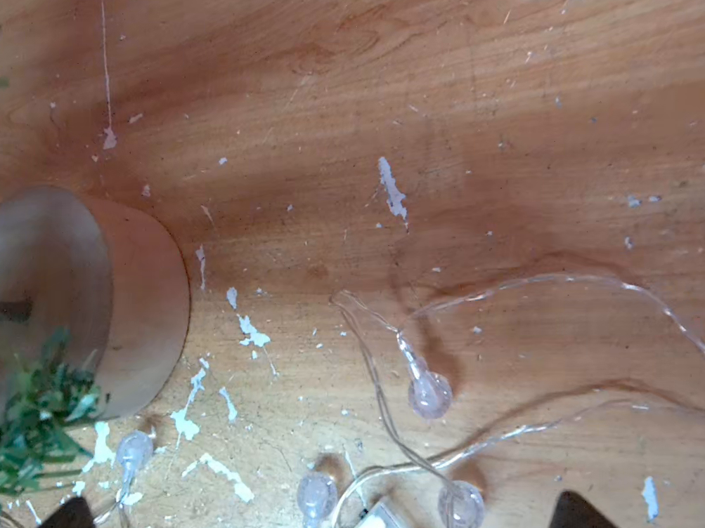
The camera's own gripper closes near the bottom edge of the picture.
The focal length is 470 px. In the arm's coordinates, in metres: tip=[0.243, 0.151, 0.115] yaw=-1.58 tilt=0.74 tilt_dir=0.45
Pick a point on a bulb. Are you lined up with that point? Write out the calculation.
Bulb: pixel (469, 505)
Spot straight below the gripper: (425, 435)
Offset right in the image ≈ 0.015 m
Offset up in the image ≈ -0.023 m
Image right, in the arm's axes = (cos(yaw), sin(yaw)) = (cos(-1.58), sin(-1.58)) = (-0.009, -1.000)
Image up, in the arm's axes = (-sin(yaw), cos(yaw)) = (1.000, -0.009)
Move = offset right × image right + offset up × image up = 0.015 × (-0.009, -1.000) + (-0.023) × (1.000, -0.009) = (-0.023, -0.015) m
New position = tip + move = (0.243, 0.151) + (-0.023, -0.015) = (0.220, 0.136) m
Length of the move = √((-0.023)² + (-0.015)²) = 0.027 m
Lined up (within 0.02 m)? 0.027 ≥ 0.02, so no
